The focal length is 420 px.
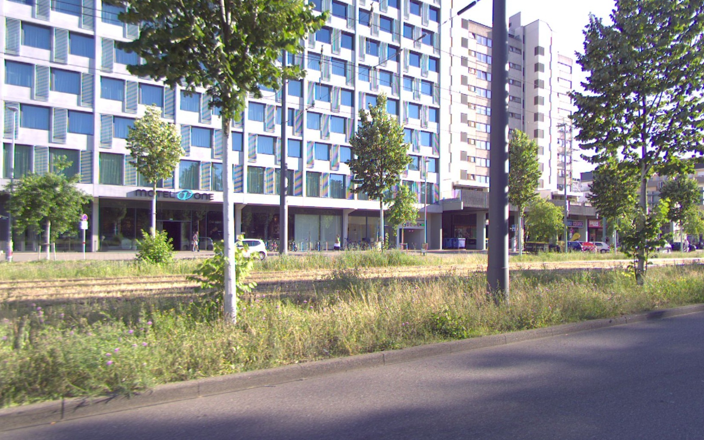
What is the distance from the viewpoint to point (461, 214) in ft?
195

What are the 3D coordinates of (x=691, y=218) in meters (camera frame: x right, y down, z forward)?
(54.00, -0.21, 68.15)

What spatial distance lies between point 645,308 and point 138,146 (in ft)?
50.2

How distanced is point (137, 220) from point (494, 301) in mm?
82682

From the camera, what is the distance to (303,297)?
24.4ft

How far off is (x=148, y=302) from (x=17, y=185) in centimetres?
2239

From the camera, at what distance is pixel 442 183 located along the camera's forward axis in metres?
59.6

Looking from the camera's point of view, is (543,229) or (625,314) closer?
(625,314)

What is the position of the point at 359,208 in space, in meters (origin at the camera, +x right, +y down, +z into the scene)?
(0.78, -1.25, 46.44)

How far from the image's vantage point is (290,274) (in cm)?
1247

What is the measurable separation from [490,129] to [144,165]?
1286 centimetres

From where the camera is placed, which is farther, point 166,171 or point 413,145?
point 413,145

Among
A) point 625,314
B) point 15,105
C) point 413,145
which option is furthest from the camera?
point 413,145

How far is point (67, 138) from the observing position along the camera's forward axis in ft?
101

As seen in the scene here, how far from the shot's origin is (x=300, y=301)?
7.22m

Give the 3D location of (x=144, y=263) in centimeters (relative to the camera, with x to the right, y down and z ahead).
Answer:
(-700, 141, 1404)

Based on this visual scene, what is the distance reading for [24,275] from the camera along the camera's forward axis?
37.6 feet

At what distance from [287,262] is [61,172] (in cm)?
1825

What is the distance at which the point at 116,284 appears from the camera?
9403mm

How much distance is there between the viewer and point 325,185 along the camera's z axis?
1653 inches

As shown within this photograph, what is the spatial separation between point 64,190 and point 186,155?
1200cm

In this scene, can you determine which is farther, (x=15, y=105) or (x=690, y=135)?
(x=15, y=105)

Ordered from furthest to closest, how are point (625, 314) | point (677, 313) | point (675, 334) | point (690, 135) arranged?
point (690, 135) > point (677, 313) > point (625, 314) > point (675, 334)
